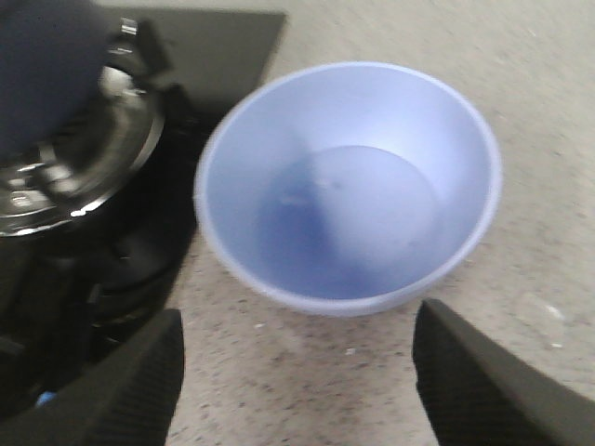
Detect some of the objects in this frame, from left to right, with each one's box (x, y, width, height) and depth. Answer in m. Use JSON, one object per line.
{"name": "black gas stove", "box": [0, 8, 284, 431], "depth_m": 0.320}
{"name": "dark cooking pot", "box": [0, 0, 108, 158], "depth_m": 0.256}
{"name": "blue plastic bowl", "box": [195, 62, 306, 254], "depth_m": 0.293}

